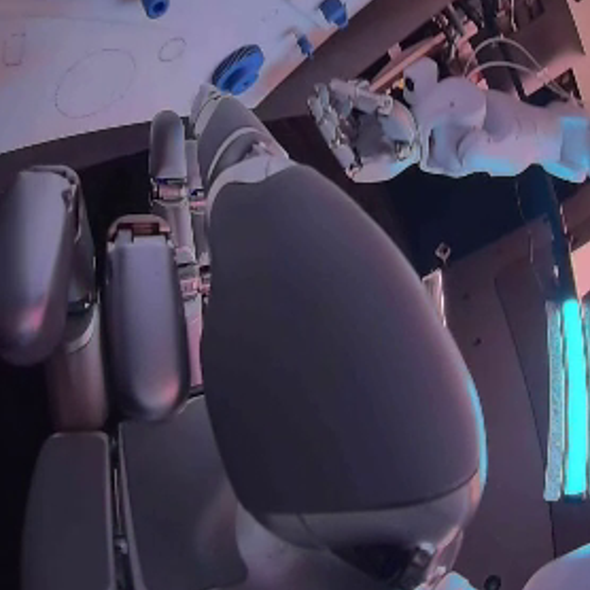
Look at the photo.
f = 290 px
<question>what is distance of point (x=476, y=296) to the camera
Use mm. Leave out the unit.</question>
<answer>2570</answer>
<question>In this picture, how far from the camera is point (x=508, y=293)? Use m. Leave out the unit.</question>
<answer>2.26</answer>
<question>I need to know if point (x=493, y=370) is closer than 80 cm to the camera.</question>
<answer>no</answer>
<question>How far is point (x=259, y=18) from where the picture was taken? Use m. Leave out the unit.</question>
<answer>0.20</answer>
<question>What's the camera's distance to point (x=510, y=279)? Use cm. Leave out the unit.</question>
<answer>232</answer>
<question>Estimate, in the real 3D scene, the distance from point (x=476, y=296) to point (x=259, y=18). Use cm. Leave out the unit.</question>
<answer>301</answer>
